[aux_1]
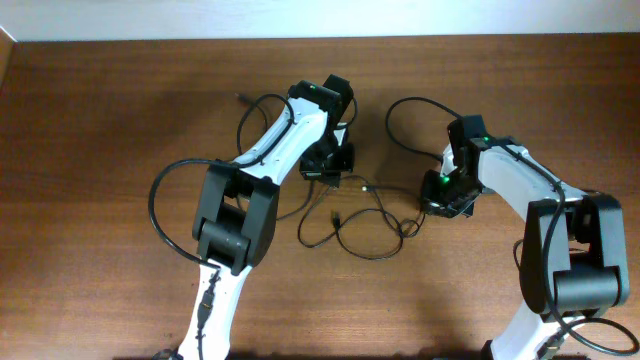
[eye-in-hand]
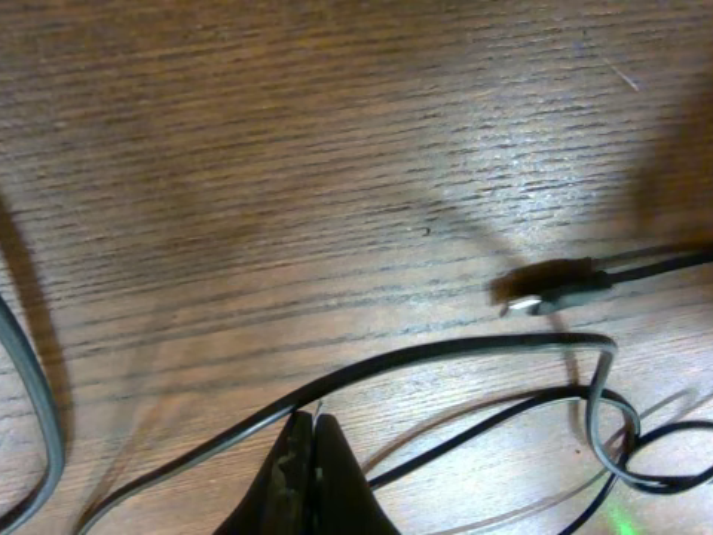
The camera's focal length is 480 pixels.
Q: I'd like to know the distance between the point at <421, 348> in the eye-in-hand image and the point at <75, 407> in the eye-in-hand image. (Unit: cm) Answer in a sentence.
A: The distance from the point at <421, 348> in the eye-in-hand image to the point at <75, 407> in the eye-in-hand image is 8.7 centimetres.
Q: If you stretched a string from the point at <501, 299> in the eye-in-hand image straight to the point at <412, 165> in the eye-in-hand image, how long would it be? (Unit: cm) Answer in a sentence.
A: The 3D distance between the point at <501, 299> in the eye-in-hand image and the point at <412, 165> in the eye-in-hand image comes to 5.0 centimetres.
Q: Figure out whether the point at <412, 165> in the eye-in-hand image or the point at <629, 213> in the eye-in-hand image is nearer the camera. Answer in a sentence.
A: Checking the point at <629, 213> in the eye-in-hand image against the point at <412, 165> in the eye-in-hand image, the one with less depth is the point at <412, 165> in the eye-in-hand image.
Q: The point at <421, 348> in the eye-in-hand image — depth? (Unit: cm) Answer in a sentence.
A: The distance from the camera to the point at <421, 348> in the eye-in-hand image is 13.1 centimetres.
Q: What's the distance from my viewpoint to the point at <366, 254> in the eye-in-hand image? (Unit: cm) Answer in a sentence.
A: The range from the camera to the point at <366, 254> in the eye-in-hand image is 10.7 centimetres.
